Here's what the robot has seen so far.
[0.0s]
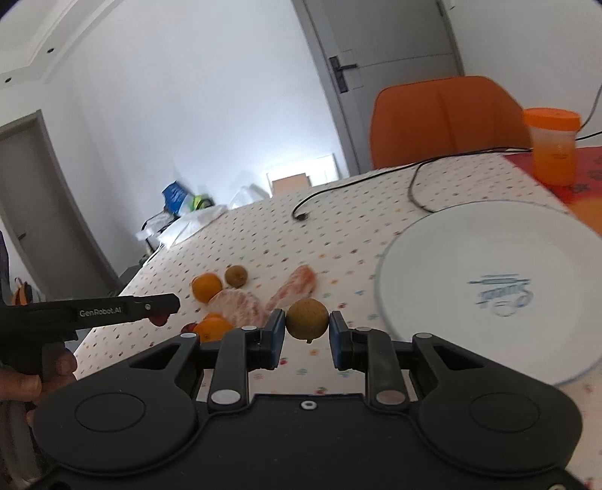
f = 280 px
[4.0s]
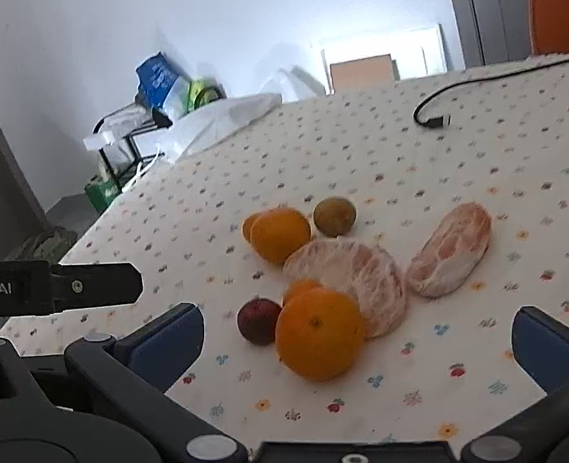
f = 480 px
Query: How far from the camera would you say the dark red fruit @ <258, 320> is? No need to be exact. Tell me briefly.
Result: Maybe 257 mm.
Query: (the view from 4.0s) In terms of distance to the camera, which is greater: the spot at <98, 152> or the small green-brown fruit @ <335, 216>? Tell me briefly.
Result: My answer is the spot at <98, 152>.
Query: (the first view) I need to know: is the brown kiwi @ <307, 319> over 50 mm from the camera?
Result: yes
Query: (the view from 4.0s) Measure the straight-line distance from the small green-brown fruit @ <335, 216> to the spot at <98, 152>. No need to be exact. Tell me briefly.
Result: Close to 2079 mm.
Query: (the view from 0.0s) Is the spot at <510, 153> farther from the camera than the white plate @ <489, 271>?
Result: yes
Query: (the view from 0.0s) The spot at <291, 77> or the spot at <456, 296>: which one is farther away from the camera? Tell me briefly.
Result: The spot at <291, 77> is the farther one.
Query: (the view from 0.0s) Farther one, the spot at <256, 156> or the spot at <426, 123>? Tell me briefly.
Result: The spot at <256, 156>, I'd say.
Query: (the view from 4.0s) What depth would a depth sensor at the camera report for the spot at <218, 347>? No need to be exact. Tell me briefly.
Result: 274 mm.
